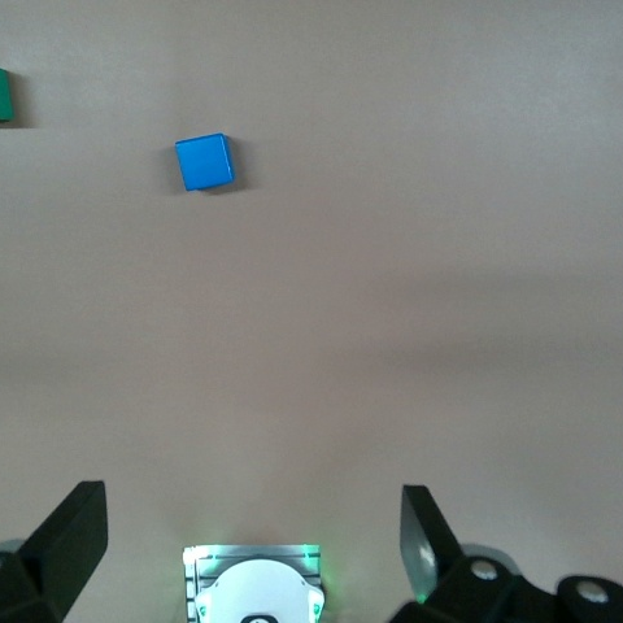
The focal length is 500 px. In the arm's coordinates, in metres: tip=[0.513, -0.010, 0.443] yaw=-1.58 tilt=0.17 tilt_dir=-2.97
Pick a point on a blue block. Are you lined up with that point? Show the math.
Blue block: at (204, 161)
Where the gripper would land: (267, 260)
Offset right in the image ≈ -0.062 m
Offset up in the image ≈ 0.111 m
Image right, in the arm's axes = (cos(yaw), sin(yaw)) = (cos(-1.58), sin(-1.58)) = (-0.009, -1.000)
Image up, in the arm's axes = (-sin(yaw), cos(yaw)) = (1.000, -0.009)
Move = offset right · image right + offset up · image up = -0.062 · (-0.009, -1.000) + 0.111 · (1.000, -0.009) = (0.112, 0.061) m
Target = tip + move = (0.513, -0.010) + (0.112, 0.061) = (0.625, 0.051) m
Distance to move = √(0.112² + 0.061²) = 0.128 m
Lined up (within 0.02 m)? 0.128 ≥ 0.02, so no
